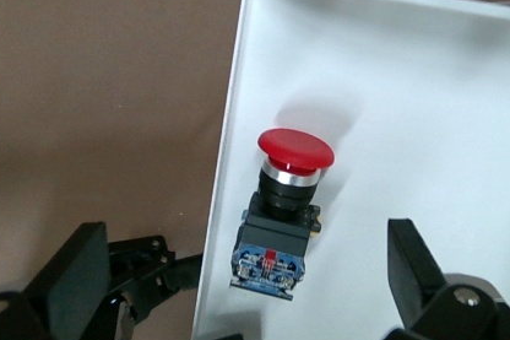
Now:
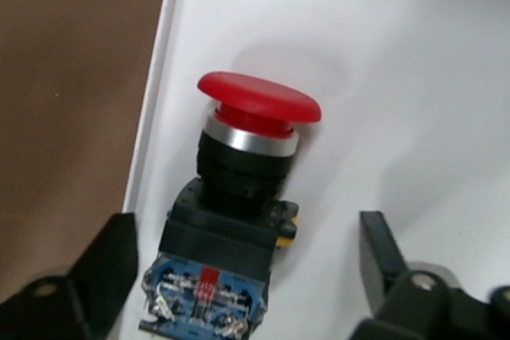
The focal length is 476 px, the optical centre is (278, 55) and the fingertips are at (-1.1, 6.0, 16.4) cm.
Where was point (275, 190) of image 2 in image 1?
[307, 203]
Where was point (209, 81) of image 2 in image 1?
[264, 142]
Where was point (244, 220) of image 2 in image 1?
[289, 223]
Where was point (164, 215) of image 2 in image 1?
[241, 213]
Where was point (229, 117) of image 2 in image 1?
[278, 164]
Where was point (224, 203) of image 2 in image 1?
[277, 212]
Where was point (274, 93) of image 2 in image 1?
[306, 151]
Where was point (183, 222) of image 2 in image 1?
[252, 225]
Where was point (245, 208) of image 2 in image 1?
[290, 215]
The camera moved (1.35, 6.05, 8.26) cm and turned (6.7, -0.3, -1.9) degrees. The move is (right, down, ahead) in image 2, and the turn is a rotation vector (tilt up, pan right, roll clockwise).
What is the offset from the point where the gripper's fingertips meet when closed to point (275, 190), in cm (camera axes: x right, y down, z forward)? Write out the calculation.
Match in image 1: (307, 203)
Lens distortion: small
Without the rotation = (307, 203) rotated by (-6.7, 0.3, 1.9) degrees = (305, 268)
Parallax in y = 268 - 190 = 78 px
Pixels from centre = 268 - 55 = 213 px
Depth = (focal length · move down - pixels from centre · move ahead) / parallax = (476 · 6.05 - 213 · 8.26) / 78 = (2879.8 - 1759.38) / 78 = 1120.42 / 78 = 14.4 cm
Right of the camera = (x - centre x) · depth / focal length = (275 - 278) · 14.4 / 476 = -0.1 cm
Down from the camera = (y - centre y) · depth / focal length = (190 - 55) · 14.4 / 476 = 4.1 cm
Offset = (right, down, depth) - fingertips = (-0.1, 4.1, 14.4) - (-1.1, 6.0, 16.4) = (1.0, -1.9, -2.0) cm
Between the fingers? no
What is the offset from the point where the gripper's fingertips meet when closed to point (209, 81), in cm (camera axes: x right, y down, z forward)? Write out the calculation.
Match in image 1: (264, 142)
Lens distortion: small
Without the rotation = (264, 142) rotated by (-6.7, 0.3, 1.9) degrees = (262, 201)
Parallax in y = 201 - 81 = 120 px
Pixels from centre = 201 - 55 = 146 px
Depth = (focal length · move down - pixels from centre · move ahead) / parallax = (476 · 6.05 - 146 · 8.26) / 120 = (2879.8 - 1205.96) / 120 = 1673.84 / 120 = 13.9 cm
Right of the camera = (x - centre x) · depth / focal length = (209 - 278) · 13.9 / 476 = -2.0 cm
Down from the camera = (y - centre y) · depth / focal length = (81 - 55) · 13.9 / 476 = 0.8 cm
Offset = (right, down, depth) - fingertips = (-2.0, 0.8, 13.9) - (-1.1, 6.0, 16.4) = (-0.9, -5.2, -2.5) cm
Between the fingers? no
